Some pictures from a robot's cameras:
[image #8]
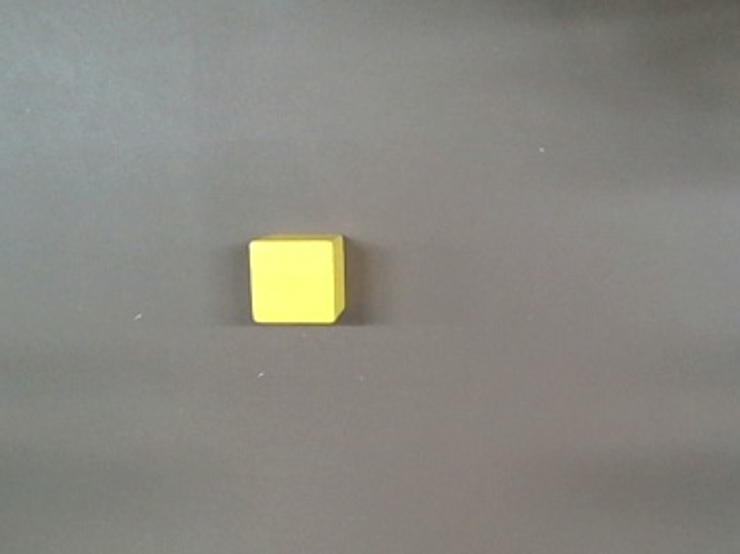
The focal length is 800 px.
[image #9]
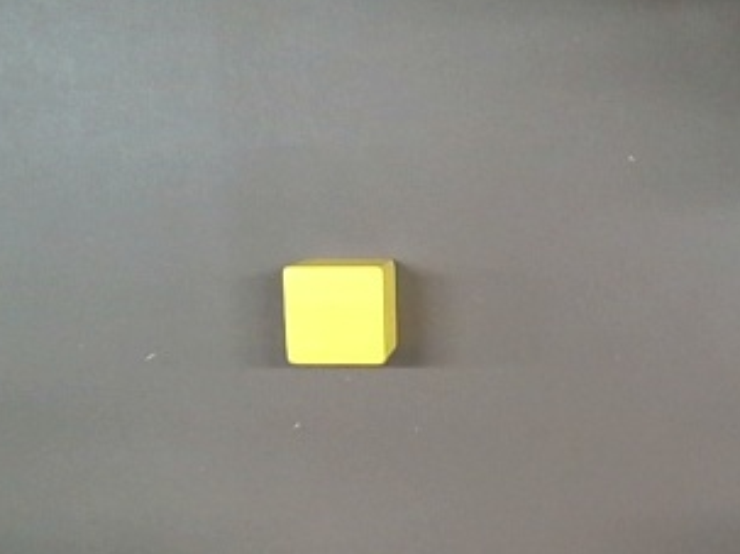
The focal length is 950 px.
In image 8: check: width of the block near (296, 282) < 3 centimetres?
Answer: no
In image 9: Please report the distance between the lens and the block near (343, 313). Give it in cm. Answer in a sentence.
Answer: I'd say 47.1 centimetres.
